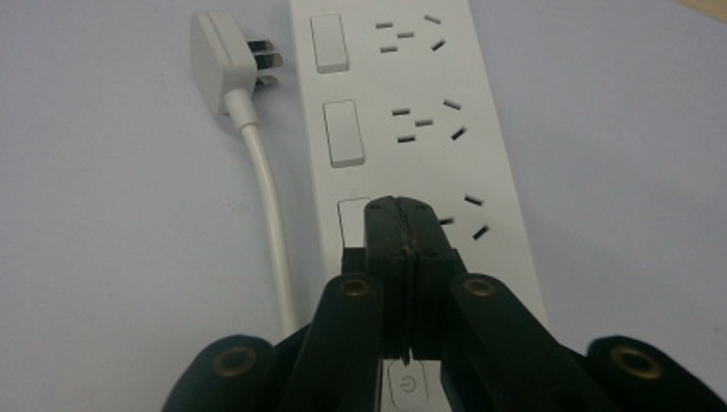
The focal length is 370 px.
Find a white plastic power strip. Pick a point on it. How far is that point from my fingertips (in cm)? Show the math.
Where the fingertips would meet: at (392, 227), depth ≈ 11.2 cm
White plastic power strip: at (405, 136), depth ≈ 16.0 cm
Forward = object depth - fingertip depth = 16.0 - 11.2 = 4.8 cm
Right of the fingertips ≈ 0.9 cm
Down from the fingertips ≈ -3.6 cm
Distance = √(forward² + right² + down²) = √(4.8² + 0.9² + (-3.6)²) = 6.1 cm
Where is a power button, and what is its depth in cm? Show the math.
Location: (407, 381)
Edge pixels: (392, 386), (424, 381)
Span in pixels = √((424 - 392)² + (386 - 381)²) = 32 px
Physical span ≈ 1.2 cm
Depth = focal length · physical span / span in pixels = 370 · 1.2 / 32 = 13.9 cm
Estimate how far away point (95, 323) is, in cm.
16.2
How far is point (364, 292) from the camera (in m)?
0.070
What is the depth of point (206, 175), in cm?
17.8
